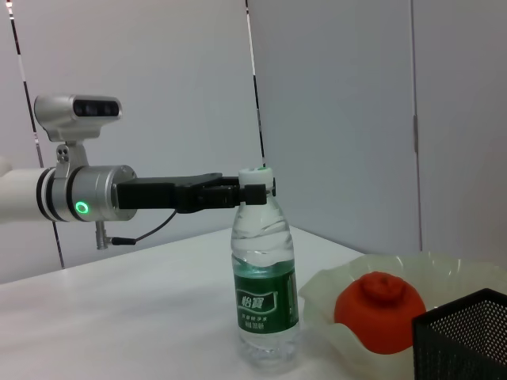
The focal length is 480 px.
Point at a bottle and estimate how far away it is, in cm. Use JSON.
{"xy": [261, 241], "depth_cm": 42.8}
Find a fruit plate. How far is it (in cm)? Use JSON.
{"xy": [442, 279], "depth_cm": 53.3}
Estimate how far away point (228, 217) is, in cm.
96.6
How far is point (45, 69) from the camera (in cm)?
78.8
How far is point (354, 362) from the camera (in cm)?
44.1
